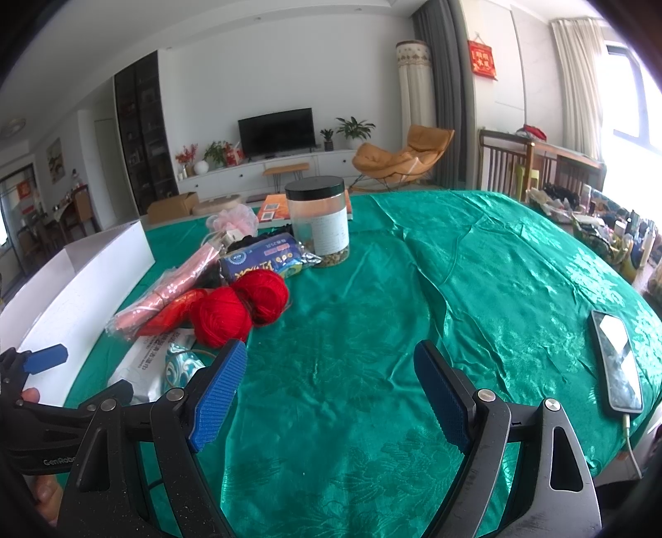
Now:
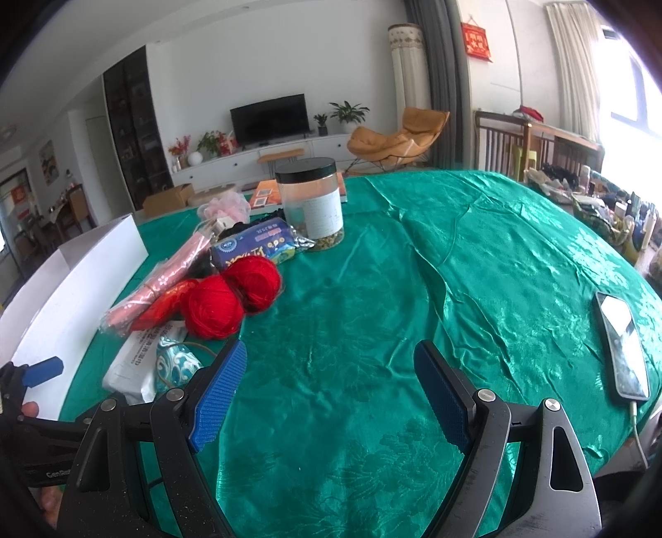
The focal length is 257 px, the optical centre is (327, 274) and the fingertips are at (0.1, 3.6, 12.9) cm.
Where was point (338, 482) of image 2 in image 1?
[340, 487]
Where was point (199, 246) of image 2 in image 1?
[208, 257]
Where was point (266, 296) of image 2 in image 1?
[274, 309]
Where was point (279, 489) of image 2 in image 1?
[282, 493]
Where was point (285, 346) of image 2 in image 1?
[291, 358]
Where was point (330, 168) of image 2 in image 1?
[339, 188]
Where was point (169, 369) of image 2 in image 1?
[178, 375]
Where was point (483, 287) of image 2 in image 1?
[482, 306]
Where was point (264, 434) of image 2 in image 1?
[269, 441]
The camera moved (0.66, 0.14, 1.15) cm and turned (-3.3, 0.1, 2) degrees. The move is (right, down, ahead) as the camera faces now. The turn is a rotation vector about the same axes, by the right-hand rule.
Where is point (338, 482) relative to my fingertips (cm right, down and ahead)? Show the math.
In image 1: (340, 487)
Lens distortion: too large to triangulate
Estimated depth: about 12.4 cm
Right of the camera: about 0.7 cm
Down from the camera: about 13.4 cm
From the fingertips = (right, down, depth) - fingertips = (0.7, 13.4, 12.4) - (0.1, 3.6, 12.9) = (0.6, 9.8, -0.5) cm
Between the fingers? no
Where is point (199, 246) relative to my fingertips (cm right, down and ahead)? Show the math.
In image 1: (208, 257)
Lens distortion: small
Corrected for the turn = (208, 257) rotated by (3.3, -0.1, -2) degrees = (206, 246)
Shift in x = 206 - 199 = 7 px, too small to triangulate
Estimated depth: about 30.4 cm
Right of the camera: about -16.6 cm
Down from the camera: about -3.6 cm
From the fingertips = (right, down, depth) - fingertips = (-16.6, -3.6, 30.4) - (0.1, 3.6, 12.9) = (-16.7, -7.2, 17.5) cm
Between the fingers? no
